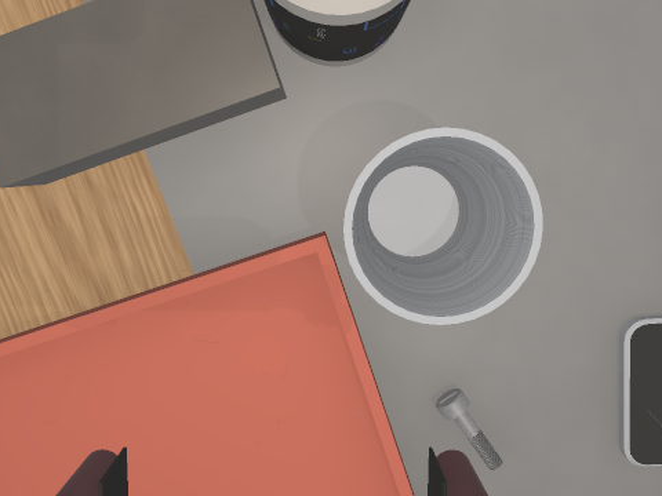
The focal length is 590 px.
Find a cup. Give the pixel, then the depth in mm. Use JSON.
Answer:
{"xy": [443, 226], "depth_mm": 281}

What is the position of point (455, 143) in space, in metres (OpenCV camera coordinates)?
(0.045, -0.038, 0.215)

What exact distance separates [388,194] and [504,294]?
8.6 cm

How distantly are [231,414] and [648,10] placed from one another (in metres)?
0.274

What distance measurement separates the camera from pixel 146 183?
283 millimetres

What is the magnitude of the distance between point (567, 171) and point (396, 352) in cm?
11.9

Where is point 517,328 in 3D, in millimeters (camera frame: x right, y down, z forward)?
(92, 40, 292)

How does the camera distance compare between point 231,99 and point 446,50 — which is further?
point 446,50

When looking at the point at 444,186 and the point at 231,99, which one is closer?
the point at 231,99

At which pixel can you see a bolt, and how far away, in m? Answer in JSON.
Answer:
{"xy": [469, 427], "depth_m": 0.287}

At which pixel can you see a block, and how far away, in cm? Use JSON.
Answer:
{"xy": [111, 83], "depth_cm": 23.5}

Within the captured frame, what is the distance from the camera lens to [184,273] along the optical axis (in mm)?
289

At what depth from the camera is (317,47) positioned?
9.15 inches

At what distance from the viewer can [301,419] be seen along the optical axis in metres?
0.295

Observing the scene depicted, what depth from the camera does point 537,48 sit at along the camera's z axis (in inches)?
10.75

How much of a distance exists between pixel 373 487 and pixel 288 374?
73mm

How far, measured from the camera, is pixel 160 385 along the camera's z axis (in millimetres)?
292

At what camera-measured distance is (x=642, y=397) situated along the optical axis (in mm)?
289

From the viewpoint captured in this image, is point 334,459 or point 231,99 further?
point 334,459

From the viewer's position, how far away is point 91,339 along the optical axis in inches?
11.36
